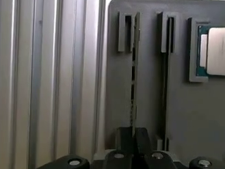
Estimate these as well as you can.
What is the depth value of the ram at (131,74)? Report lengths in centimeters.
around 25.1 cm

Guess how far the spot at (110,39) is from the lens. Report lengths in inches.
around 9.8 in

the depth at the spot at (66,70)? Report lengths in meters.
around 0.256 m

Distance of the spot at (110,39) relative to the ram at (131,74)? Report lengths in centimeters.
around 3.8 cm

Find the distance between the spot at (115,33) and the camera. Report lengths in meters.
around 0.246 m

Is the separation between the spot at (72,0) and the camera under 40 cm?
yes

